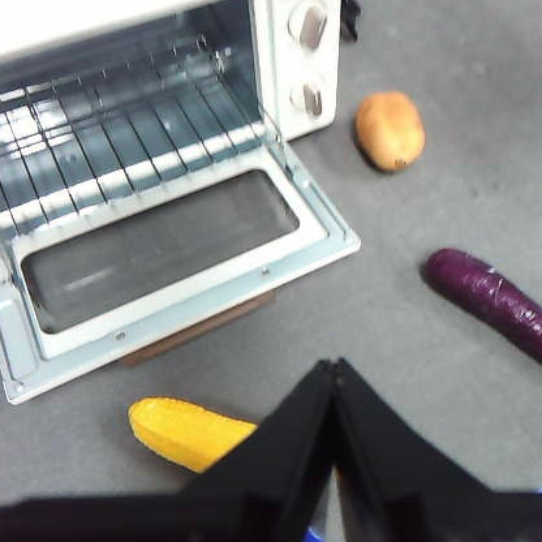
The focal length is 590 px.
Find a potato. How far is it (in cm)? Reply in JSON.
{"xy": [388, 129], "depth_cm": 56.7}
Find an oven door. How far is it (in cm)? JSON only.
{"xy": [164, 259], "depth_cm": 54.8}
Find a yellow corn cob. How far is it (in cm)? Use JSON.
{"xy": [192, 431], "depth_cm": 41.8}
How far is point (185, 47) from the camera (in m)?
0.63
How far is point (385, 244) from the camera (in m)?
0.56
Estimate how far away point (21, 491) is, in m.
0.44
